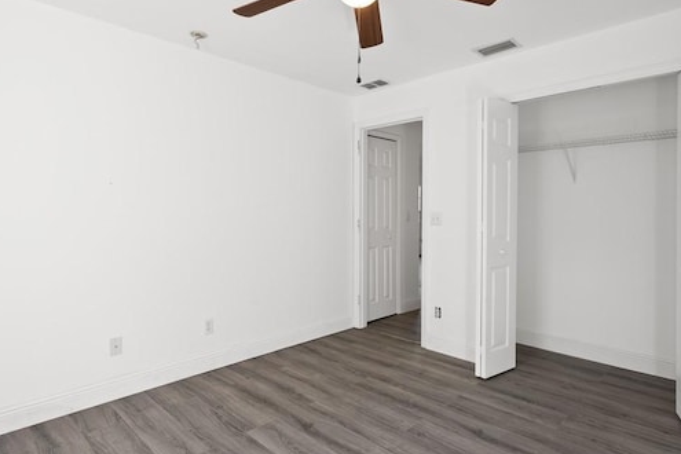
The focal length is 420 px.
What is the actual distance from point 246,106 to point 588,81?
2.76 metres

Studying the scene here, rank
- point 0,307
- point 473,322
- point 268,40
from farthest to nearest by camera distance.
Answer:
point 473,322 → point 268,40 → point 0,307

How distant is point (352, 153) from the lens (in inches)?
185

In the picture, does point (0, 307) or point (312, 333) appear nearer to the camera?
point (0, 307)

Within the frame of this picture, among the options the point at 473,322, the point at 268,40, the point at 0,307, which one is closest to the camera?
the point at 0,307

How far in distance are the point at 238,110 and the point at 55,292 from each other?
76.0 inches

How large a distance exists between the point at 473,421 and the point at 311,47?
289 centimetres

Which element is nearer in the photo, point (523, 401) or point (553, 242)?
point (523, 401)

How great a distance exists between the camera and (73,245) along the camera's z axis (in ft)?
9.45

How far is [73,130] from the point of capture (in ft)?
9.35

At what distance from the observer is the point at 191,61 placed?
133 inches

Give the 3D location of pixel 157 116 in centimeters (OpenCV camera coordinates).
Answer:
(-139, -85, 323)

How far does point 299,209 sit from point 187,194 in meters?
1.14

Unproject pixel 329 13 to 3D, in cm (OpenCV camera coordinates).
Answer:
(-7, -139, 268)

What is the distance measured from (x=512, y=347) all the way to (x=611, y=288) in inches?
41.0

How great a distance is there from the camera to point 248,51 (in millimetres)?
3400

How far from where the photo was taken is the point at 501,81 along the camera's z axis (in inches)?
137

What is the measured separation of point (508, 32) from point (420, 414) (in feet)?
8.94

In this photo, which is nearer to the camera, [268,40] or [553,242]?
[268,40]

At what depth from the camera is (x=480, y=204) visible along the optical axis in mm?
3267

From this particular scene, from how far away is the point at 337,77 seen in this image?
4020 millimetres

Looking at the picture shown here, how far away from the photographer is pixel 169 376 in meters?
3.38

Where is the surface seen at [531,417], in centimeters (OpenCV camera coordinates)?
(123, 121, 275)
